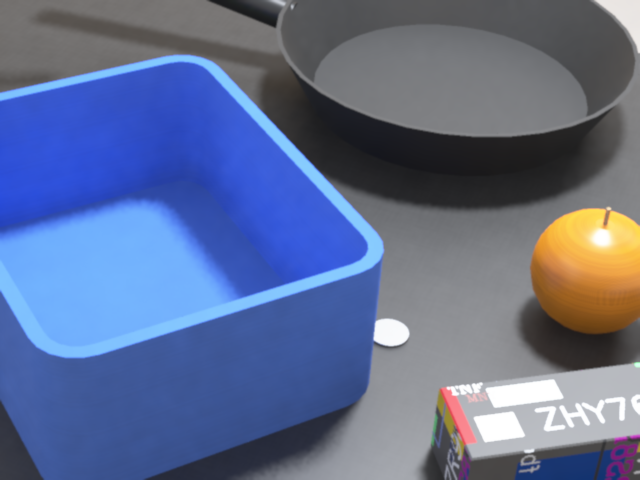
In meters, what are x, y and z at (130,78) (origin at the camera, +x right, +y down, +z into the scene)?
(-0.107, -0.091, 0.779)

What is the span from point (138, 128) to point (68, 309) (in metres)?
0.123

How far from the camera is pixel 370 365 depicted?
27.58 inches

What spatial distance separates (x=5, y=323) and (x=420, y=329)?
230 millimetres

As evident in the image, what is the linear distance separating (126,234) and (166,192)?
0.047 metres

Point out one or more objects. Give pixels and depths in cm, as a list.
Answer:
- coin [390, 333]: 73.9 cm

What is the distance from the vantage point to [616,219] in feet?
2.399

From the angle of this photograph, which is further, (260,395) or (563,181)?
(563,181)

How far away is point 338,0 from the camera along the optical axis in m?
0.981

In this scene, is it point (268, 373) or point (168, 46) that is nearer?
point (268, 373)

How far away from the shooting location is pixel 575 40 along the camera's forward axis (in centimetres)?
97.1

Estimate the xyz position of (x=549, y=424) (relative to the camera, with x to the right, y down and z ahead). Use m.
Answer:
(0.106, 0.085, 0.638)

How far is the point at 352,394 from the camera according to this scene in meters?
0.694

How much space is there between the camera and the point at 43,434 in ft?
2.047

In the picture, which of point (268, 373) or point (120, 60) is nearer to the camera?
point (268, 373)

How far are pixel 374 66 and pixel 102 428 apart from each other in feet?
1.384

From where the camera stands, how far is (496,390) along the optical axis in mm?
654

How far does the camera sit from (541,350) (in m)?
0.738
